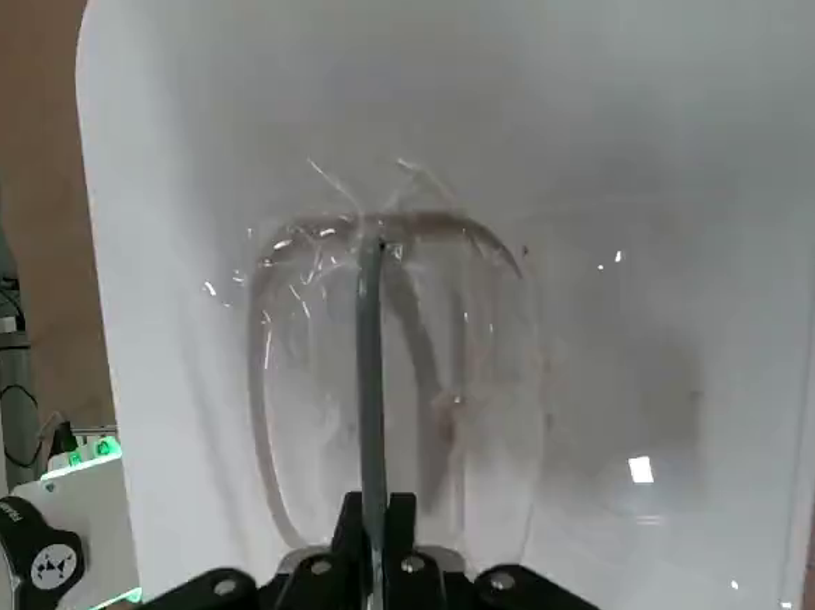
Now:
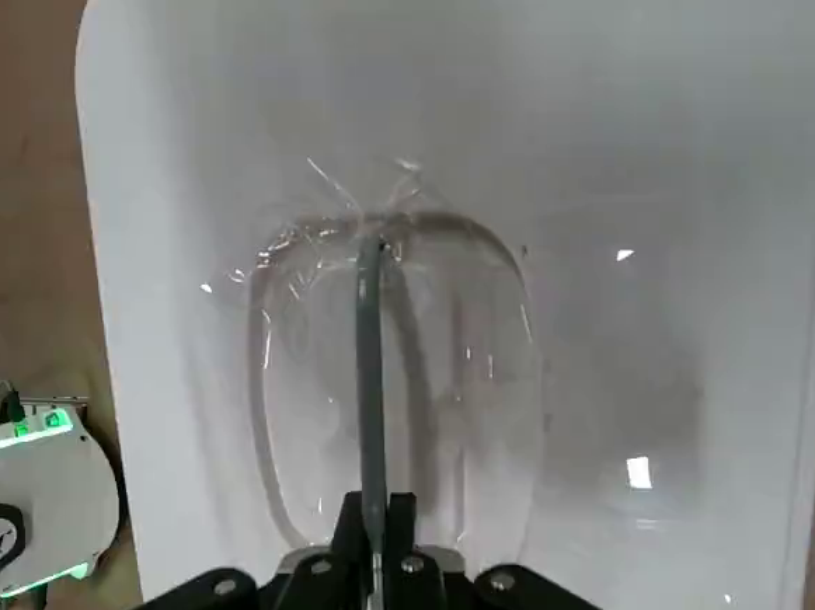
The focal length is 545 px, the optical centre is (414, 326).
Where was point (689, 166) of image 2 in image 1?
[713, 145]
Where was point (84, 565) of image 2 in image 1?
[138, 590]
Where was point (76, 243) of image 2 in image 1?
hidden
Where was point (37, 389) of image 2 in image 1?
[86, 419]
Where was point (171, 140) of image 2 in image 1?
[214, 164]
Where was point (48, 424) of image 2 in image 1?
[99, 452]
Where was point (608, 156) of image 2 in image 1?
[632, 143]
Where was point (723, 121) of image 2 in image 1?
[743, 99]
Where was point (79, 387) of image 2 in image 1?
hidden
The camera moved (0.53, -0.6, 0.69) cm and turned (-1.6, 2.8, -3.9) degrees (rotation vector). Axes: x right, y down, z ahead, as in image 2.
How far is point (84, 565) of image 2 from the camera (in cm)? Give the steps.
In image 1: (138, 590)
Lens distortion: small
With the camera's turn undone = (138, 590) rotated by (1.6, -2.8, 3.9) degrees = (90, 558)
Disparity in y = 558 − 565 = -7 px, too small to triangulate
Depth by eye ≈ 54.8 cm
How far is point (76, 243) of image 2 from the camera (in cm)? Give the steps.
In image 1: hidden, so can't triangulate
Depth by eye ≈ 56.5 cm
